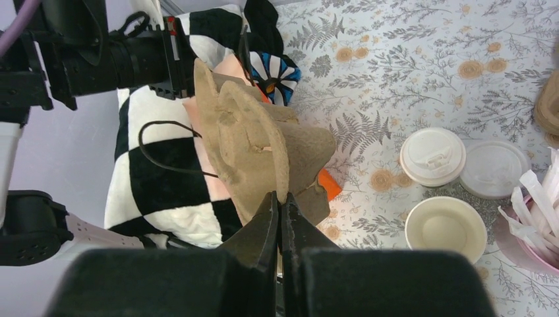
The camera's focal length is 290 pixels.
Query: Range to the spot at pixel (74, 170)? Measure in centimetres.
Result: 78.5 centimetres
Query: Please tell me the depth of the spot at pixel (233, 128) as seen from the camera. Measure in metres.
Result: 0.192 metres
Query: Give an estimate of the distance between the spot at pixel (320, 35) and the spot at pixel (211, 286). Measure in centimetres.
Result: 77.2 centimetres
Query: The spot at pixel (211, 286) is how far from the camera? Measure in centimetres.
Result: 3.1 centimetres
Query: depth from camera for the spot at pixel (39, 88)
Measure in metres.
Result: 0.269 metres
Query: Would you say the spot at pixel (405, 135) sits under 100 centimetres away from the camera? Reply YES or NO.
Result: YES
